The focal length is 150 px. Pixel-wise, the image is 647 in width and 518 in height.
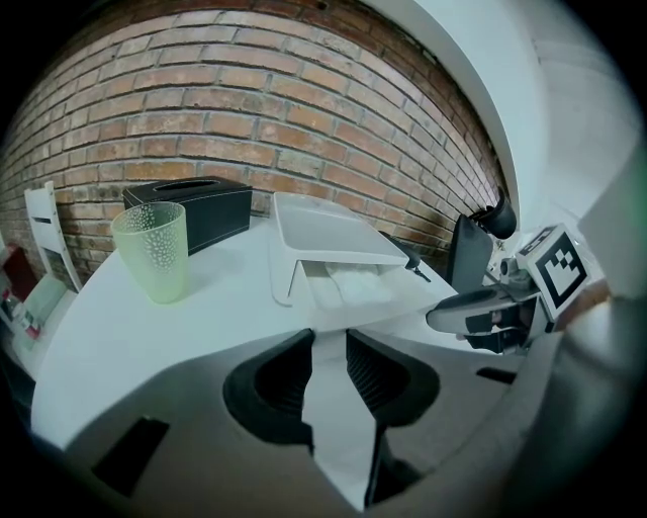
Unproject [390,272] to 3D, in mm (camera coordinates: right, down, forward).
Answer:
(92, 24, 201)

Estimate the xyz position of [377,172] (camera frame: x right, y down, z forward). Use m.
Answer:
(0.160, -0.255, 0.417)

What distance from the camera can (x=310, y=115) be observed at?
282mm

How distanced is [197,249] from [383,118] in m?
0.538

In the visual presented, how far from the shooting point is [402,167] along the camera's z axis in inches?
16.86

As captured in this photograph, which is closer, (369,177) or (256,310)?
(256,310)

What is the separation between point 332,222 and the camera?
253 mm

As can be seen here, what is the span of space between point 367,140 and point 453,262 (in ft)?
1.576

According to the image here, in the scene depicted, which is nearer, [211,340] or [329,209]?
[211,340]

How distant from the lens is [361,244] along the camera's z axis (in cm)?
20.5

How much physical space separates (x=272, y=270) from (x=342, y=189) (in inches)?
12.74

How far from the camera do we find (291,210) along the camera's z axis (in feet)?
0.801

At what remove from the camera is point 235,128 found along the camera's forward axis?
250mm

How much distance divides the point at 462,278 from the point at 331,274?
0.582 m

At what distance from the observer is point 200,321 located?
0.413ft

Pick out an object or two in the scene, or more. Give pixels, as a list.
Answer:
- pale green cup [152,251]

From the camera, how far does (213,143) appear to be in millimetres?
250

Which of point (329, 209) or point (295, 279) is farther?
point (329, 209)
